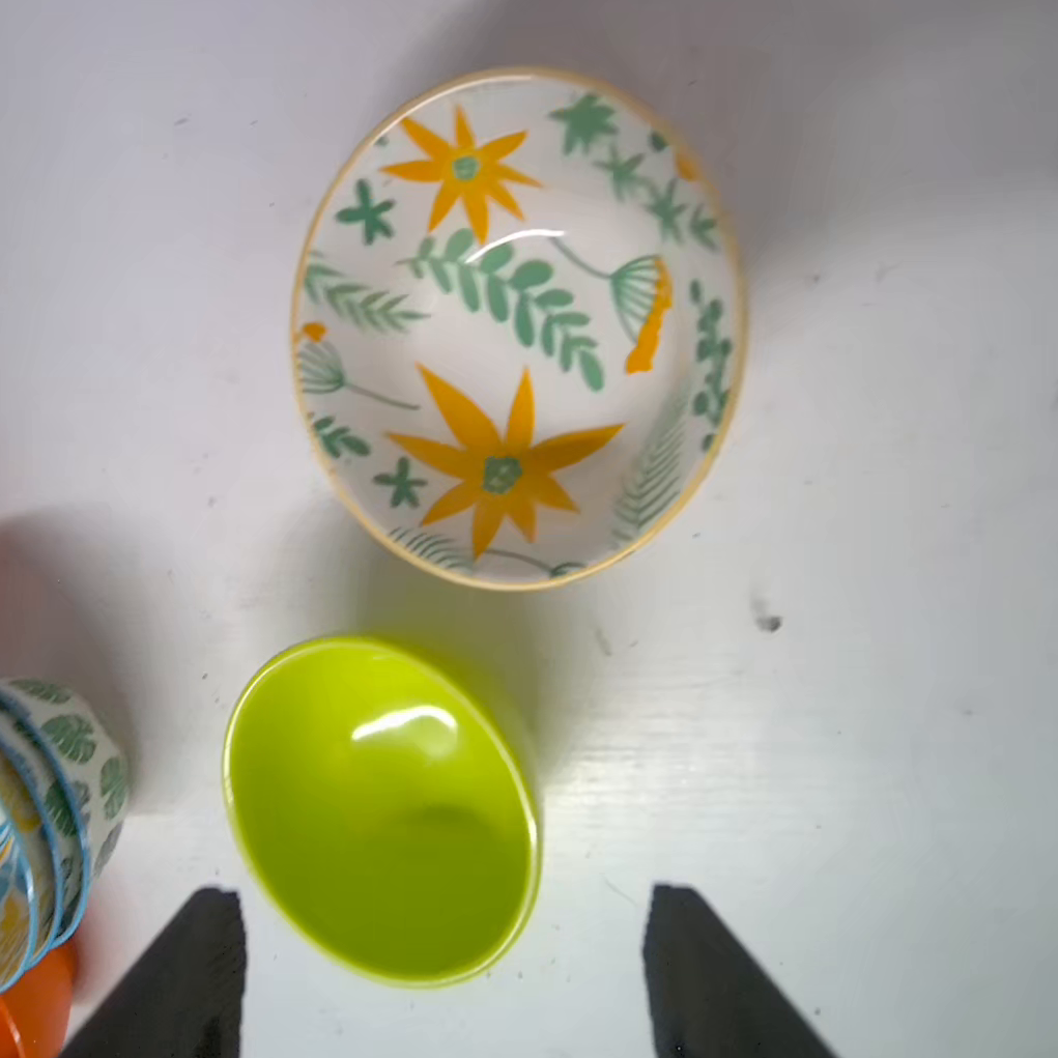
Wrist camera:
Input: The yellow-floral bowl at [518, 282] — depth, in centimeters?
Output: Approximately 22.9 centimeters
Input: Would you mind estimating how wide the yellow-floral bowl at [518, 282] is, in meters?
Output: Approximately 0.123 meters
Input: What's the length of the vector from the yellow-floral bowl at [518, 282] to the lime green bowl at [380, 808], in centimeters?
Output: Approximately 18.4 centimeters
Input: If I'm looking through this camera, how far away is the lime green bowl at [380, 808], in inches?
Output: Approximately 10.4 inches
